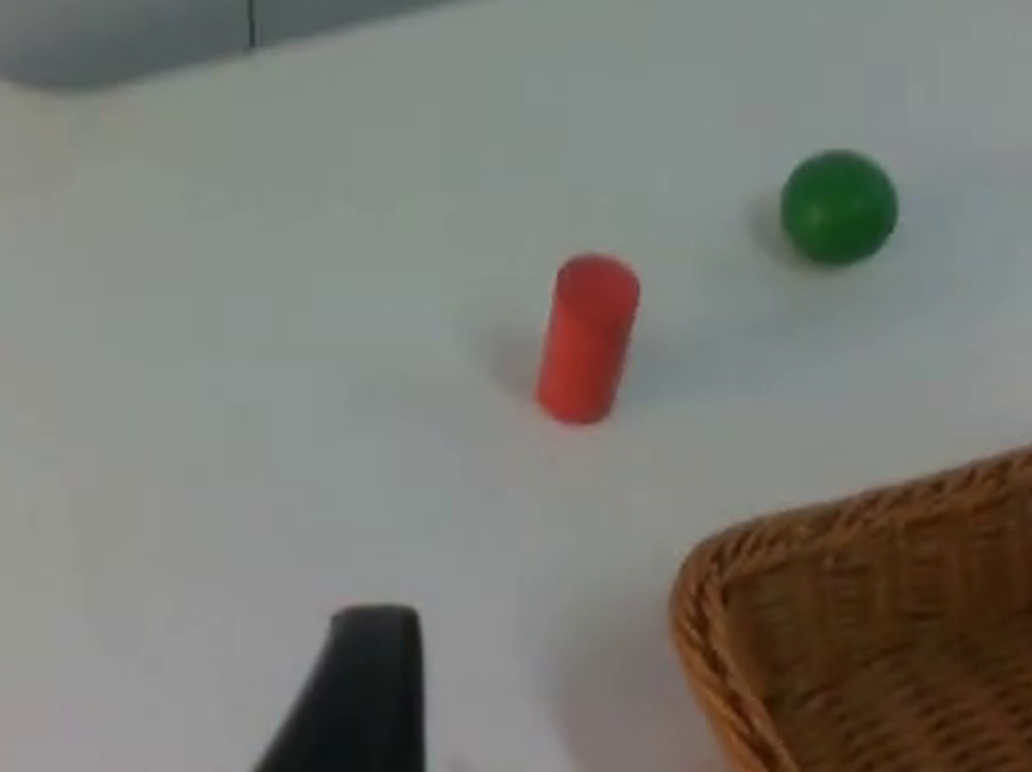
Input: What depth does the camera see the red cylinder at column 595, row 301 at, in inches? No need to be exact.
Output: 22
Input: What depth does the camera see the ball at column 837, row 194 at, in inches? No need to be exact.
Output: 25
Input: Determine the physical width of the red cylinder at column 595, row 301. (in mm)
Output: 29
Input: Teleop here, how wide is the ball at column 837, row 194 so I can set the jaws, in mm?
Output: 44
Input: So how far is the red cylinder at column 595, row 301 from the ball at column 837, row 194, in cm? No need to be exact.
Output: 13
